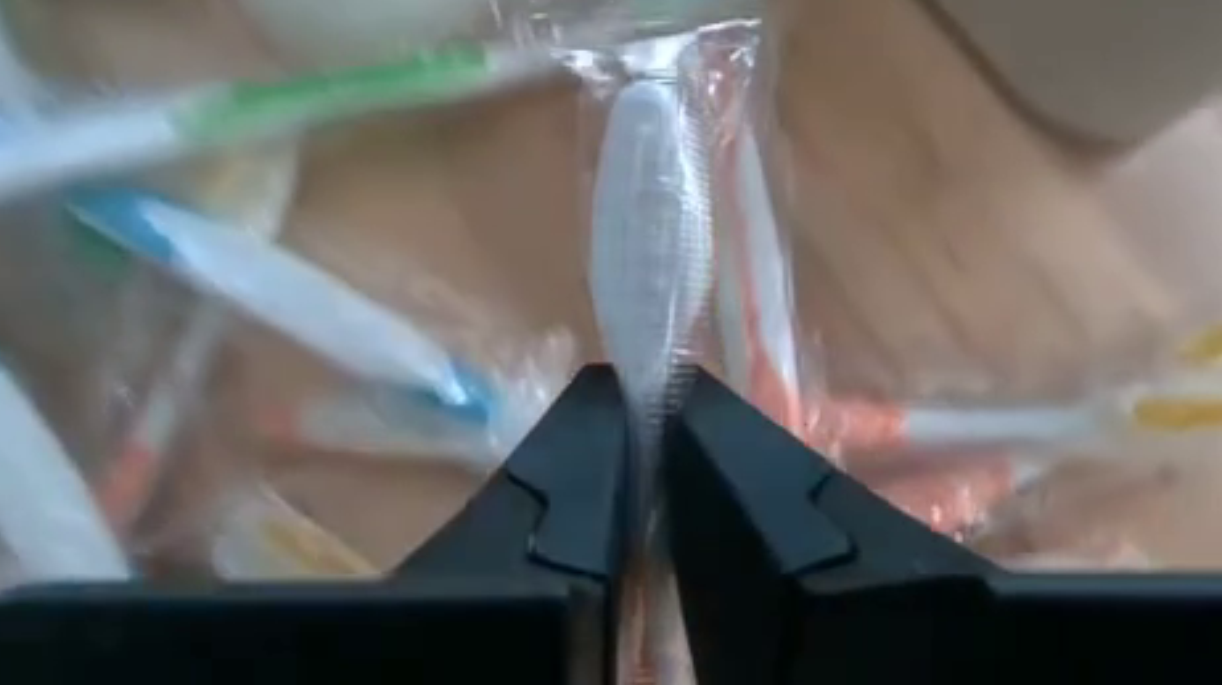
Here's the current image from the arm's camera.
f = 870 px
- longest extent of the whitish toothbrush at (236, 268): 0.079 meters
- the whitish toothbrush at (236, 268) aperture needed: 0.012 meters
